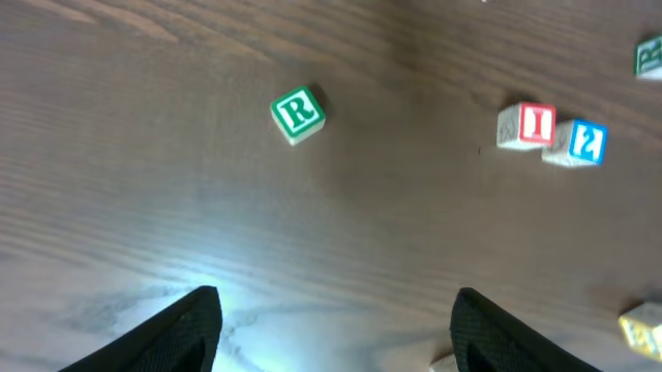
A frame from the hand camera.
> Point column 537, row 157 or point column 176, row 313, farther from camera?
Between point column 537, row 157 and point column 176, row 313, the one lying at greater depth is point column 537, row 157.
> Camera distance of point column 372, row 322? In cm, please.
The camera sees point column 372, row 322 at a depth of 26.8 centimetres.
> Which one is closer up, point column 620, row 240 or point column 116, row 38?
Of point column 620, row 240 and point column 116, row 38, the shallower in depth is point column 116, row 38.
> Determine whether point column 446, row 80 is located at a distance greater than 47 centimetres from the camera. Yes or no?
no
